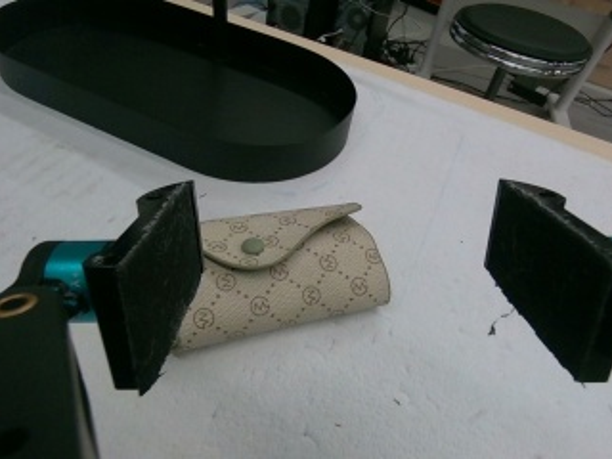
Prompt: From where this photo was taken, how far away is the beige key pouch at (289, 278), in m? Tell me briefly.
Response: The depth is 0.189 meters.

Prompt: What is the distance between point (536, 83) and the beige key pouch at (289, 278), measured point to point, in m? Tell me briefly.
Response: Best guess: 2.098 meters.

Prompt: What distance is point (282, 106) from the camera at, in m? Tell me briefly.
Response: 0.338 meters or so.

